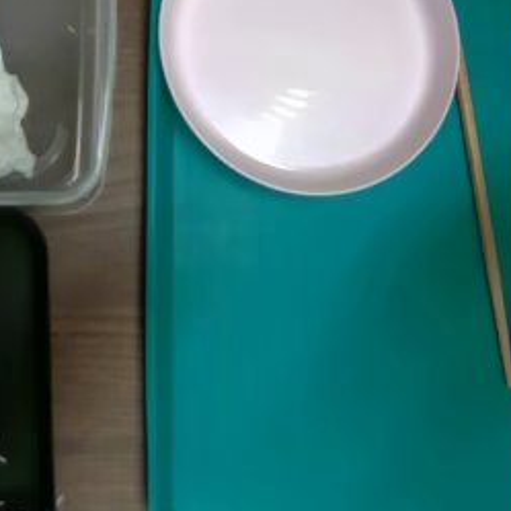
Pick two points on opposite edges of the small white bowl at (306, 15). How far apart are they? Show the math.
Physical size ≈ 18.8 cm
Edges: (161, 41), (458, 41)
Size in pixels = 458 − 161 = 297 px
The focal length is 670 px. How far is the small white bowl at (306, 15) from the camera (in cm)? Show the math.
Distance from the camera = focal length × physical size / size in pixels = 670 × 18.8 / 297 = 42.4 cm
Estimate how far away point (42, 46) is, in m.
0.386
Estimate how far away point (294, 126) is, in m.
0.407
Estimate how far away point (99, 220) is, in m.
0.387
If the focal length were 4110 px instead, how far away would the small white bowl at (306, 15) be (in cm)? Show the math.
Distance from the camera = focal length × physical size / size in pixels = 4110 × 18.8 / 297 = 260.2 cm
